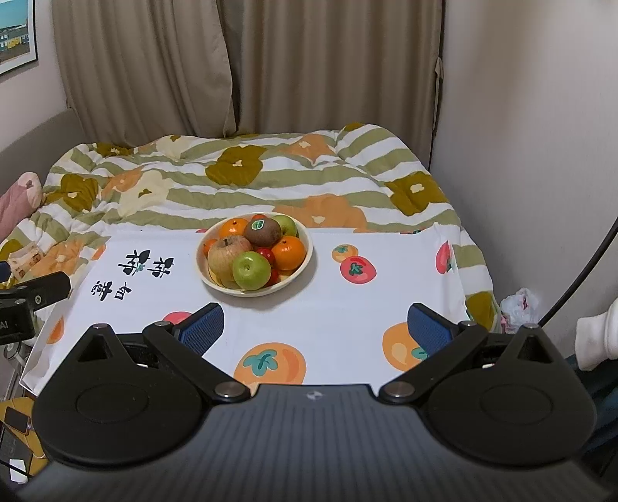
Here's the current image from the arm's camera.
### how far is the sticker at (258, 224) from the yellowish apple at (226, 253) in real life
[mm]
69

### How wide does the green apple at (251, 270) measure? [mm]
54

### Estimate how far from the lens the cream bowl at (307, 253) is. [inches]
18.1

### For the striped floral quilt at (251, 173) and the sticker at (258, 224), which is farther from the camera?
striped floral quilt

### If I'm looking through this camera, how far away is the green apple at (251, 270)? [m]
0.375

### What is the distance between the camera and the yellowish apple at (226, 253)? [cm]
40.6

